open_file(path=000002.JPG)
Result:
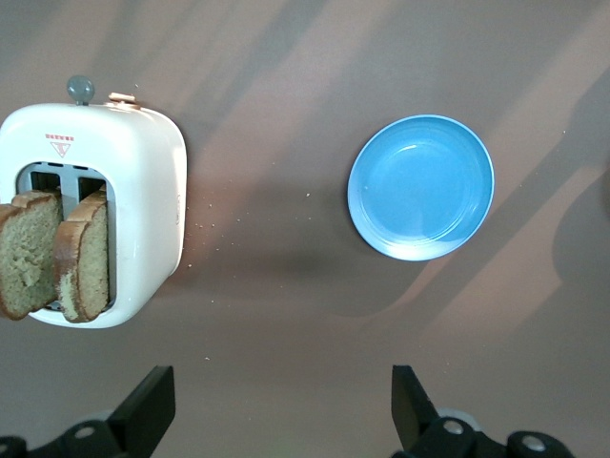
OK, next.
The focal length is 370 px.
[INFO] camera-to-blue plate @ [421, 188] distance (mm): 515
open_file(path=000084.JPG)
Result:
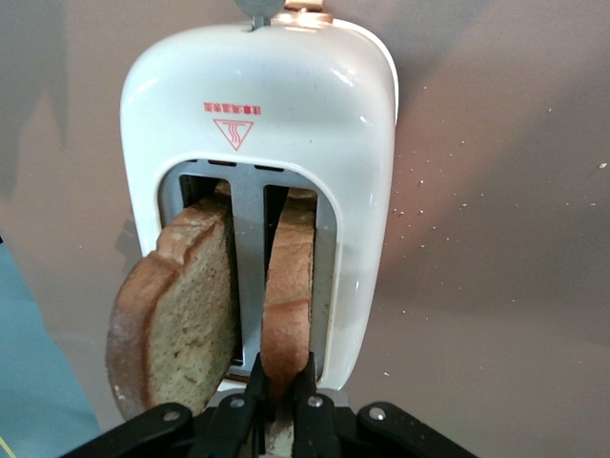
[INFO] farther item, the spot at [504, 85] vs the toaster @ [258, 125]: spot at [504, 85]
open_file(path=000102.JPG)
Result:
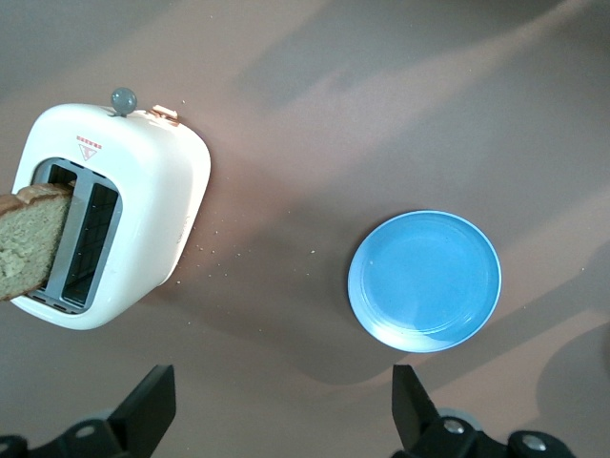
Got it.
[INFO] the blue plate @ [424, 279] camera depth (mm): 506
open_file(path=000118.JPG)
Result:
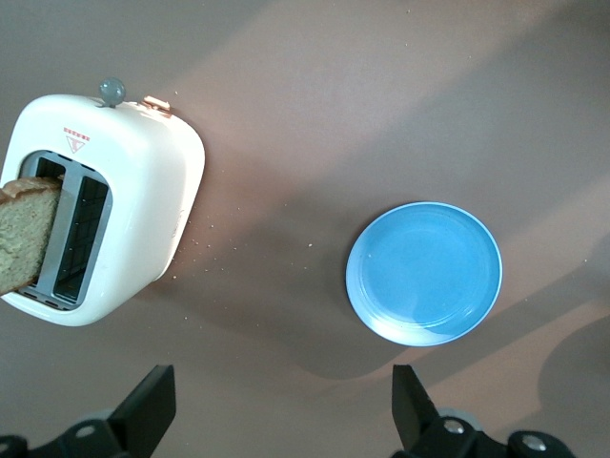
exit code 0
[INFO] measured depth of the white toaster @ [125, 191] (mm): 329
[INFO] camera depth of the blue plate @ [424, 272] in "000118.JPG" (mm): 498
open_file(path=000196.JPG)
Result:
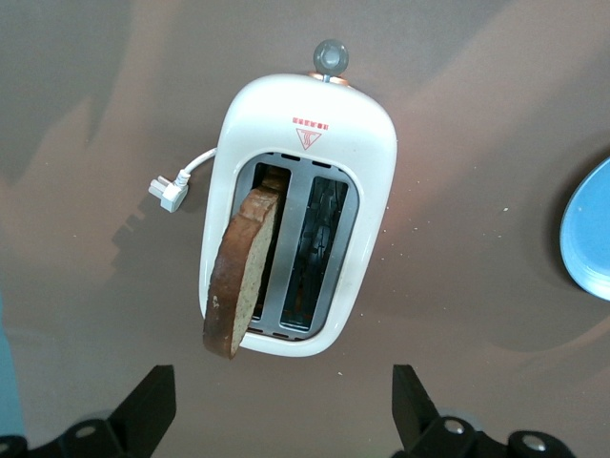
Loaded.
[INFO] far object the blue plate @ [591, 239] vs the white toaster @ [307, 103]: blue plate
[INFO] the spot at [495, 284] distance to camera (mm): 457
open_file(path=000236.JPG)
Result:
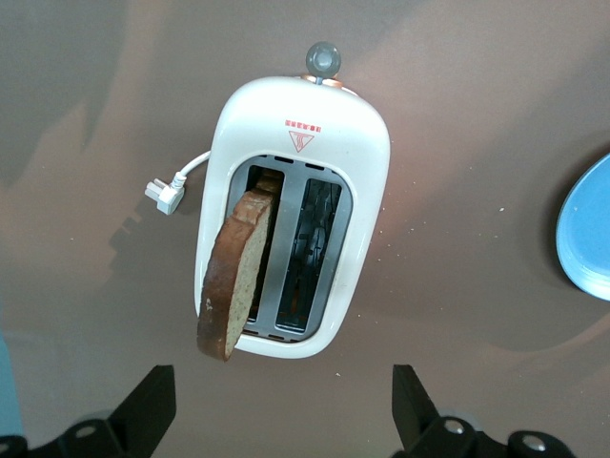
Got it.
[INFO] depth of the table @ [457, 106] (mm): 386
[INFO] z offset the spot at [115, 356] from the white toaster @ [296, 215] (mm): 254
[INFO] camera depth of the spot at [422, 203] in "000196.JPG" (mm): 425
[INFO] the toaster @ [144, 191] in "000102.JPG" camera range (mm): 338
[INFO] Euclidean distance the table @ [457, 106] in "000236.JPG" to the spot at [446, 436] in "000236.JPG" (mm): 363
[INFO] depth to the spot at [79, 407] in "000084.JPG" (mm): 626
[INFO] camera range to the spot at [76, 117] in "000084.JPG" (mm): 347
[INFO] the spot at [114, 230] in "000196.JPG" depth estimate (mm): 454
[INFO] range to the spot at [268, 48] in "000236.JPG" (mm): 374
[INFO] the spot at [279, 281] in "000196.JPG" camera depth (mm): 292
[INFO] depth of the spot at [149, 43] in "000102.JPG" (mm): 458
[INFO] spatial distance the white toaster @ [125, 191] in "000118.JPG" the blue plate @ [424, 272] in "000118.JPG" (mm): 373
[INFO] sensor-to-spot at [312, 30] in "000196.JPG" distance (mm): 366
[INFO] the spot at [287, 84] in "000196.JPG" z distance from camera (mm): 240
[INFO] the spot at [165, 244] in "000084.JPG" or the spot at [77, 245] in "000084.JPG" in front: spot at [165, 244] in "000084.JPG"
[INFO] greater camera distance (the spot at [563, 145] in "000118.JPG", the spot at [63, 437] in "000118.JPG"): spot at [563, 145] in "000118.JPG"
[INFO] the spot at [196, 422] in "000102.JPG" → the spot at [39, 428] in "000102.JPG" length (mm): 266
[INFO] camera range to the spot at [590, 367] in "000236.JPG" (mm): 497
